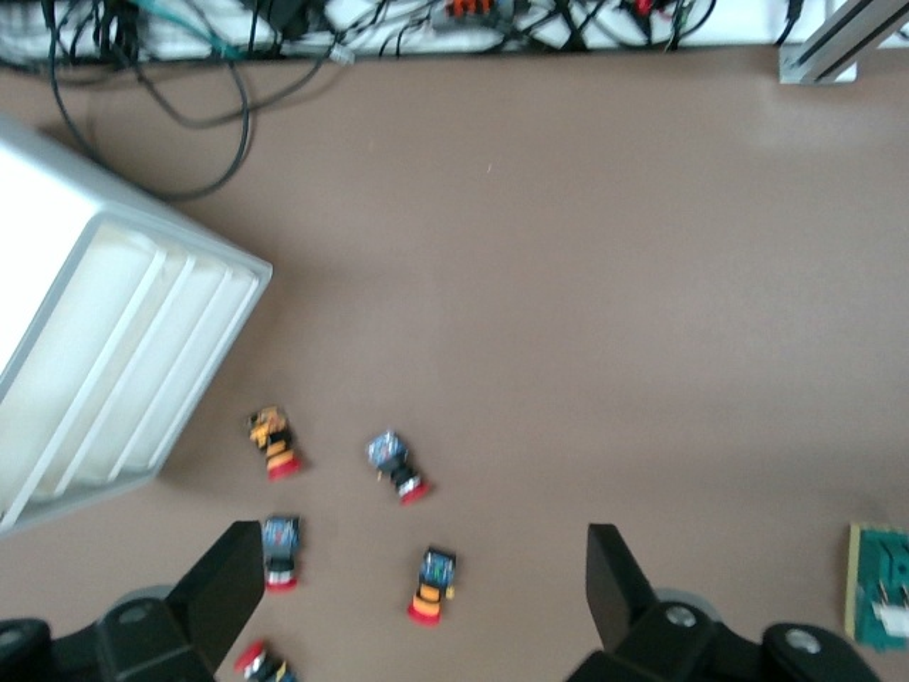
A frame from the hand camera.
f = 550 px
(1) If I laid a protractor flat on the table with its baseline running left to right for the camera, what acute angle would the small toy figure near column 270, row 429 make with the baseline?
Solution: about 67 deg
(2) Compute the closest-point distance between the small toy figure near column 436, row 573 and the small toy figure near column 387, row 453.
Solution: about 5.4 cm
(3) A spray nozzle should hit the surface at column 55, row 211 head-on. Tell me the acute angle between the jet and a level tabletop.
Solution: about 86 deg
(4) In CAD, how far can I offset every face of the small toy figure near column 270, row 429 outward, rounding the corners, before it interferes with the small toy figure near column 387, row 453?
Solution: about 7.8 cm
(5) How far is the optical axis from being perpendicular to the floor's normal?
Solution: about 87 deg
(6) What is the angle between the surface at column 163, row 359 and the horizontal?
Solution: about 87 deg
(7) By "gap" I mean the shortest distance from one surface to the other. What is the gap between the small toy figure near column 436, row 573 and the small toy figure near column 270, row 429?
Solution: about 16.8 cm
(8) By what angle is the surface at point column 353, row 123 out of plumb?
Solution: about 90 deg
